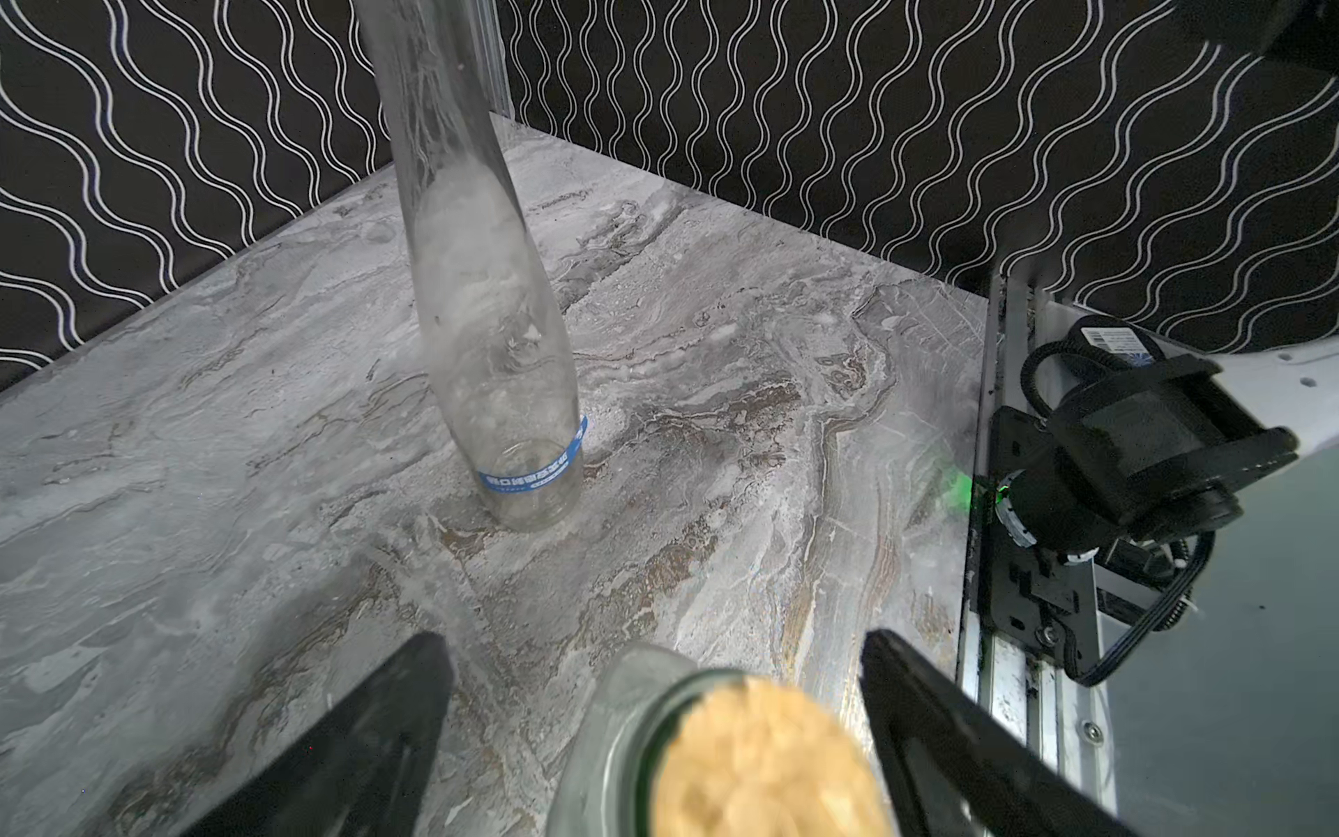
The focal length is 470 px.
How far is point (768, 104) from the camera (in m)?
0.551
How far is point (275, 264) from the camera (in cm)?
47.2
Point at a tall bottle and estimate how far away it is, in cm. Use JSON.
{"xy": [490, 321], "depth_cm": 20.1}
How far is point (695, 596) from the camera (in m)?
0.322
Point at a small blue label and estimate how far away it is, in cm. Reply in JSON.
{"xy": [532, 480], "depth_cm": 27.6}
